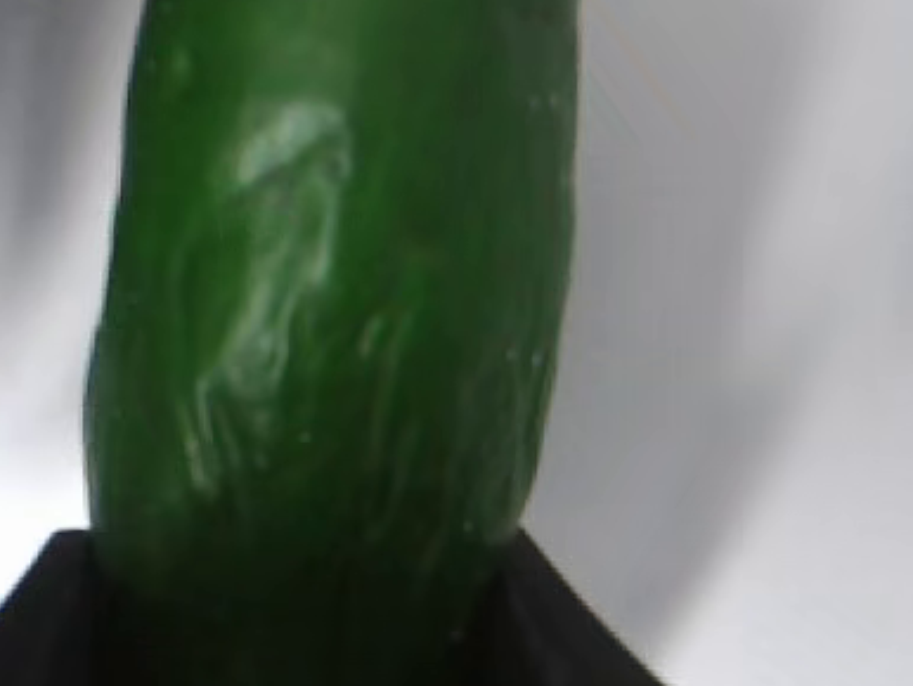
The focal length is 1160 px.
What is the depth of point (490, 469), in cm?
9.7
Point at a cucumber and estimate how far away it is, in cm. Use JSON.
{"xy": [322, 367], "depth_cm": 8.8}
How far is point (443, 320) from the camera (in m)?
0.089
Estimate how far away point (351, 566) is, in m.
0.094
